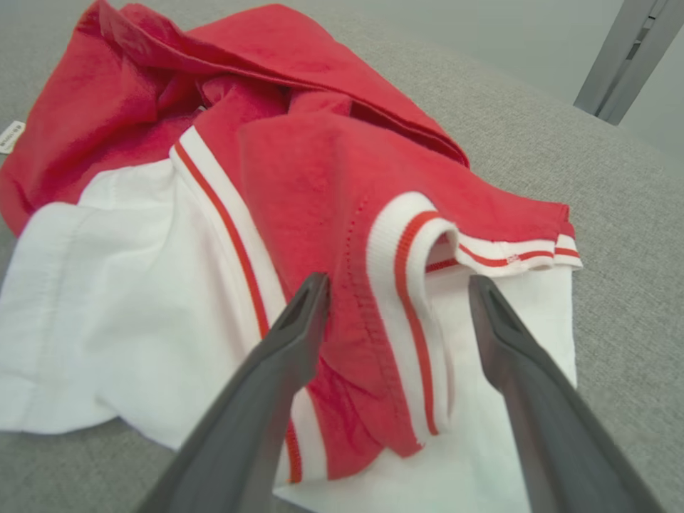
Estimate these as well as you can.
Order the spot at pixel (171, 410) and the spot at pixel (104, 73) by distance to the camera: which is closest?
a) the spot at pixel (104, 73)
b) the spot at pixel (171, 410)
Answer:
b
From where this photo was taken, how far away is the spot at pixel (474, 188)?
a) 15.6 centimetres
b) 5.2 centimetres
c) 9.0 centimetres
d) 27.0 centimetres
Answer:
a
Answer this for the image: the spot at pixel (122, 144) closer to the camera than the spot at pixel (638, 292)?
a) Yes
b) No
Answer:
b
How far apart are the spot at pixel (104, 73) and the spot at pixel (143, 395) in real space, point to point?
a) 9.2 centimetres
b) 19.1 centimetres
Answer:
b
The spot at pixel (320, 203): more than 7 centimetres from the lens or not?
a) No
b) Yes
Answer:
b
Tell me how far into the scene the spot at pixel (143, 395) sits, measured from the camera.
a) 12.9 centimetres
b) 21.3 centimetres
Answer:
a
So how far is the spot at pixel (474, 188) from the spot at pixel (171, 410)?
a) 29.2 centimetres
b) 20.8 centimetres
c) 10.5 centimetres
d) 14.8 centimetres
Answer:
d
